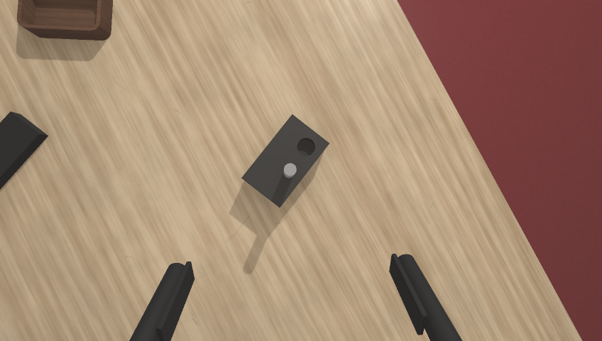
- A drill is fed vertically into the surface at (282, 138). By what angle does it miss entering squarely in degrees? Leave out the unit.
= 0
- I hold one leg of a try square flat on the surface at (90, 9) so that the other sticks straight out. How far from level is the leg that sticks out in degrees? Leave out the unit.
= 90
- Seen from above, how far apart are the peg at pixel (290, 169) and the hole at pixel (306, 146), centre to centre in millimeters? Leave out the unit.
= 28
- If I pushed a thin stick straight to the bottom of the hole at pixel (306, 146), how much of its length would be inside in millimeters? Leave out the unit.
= 8
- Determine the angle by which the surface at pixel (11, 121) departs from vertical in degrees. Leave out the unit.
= 90
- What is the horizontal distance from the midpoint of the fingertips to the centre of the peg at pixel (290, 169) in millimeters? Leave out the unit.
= 46
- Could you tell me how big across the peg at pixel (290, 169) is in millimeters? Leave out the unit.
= 10
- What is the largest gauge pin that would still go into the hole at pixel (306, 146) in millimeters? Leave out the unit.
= 16
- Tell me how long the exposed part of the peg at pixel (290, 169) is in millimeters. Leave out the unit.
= 38
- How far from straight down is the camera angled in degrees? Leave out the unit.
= 5
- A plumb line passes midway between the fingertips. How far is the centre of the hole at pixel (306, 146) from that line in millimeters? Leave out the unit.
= 71
